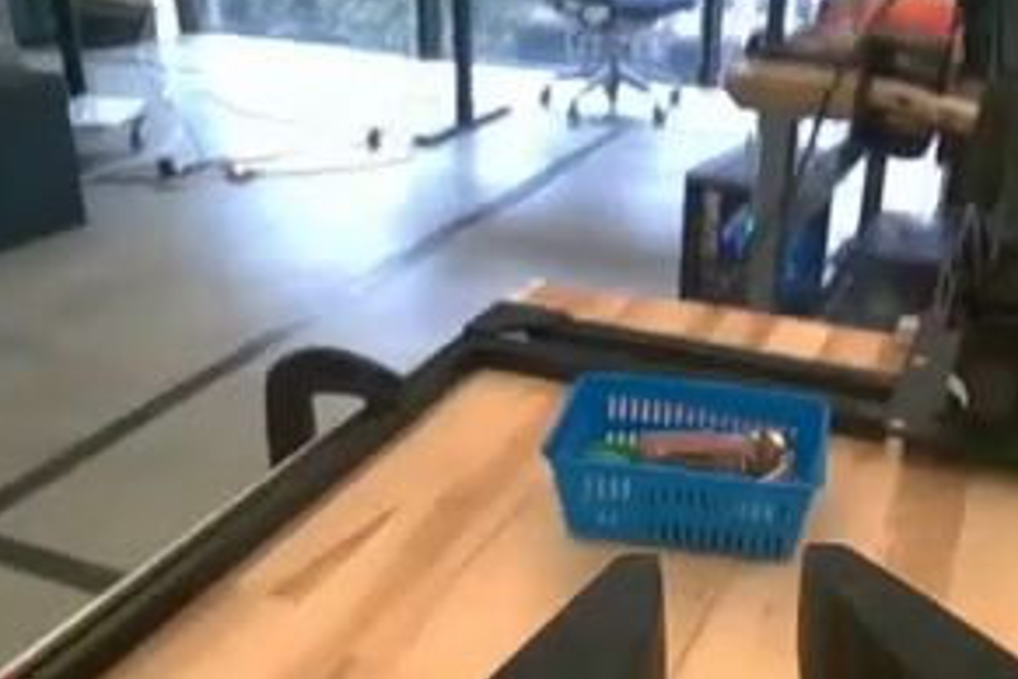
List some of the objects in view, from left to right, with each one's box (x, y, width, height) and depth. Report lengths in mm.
blue plastic basket: [546, 374, 283, 186]; 630 mm
black computer tower: [679, 147, 154, 168]; 2680 mm

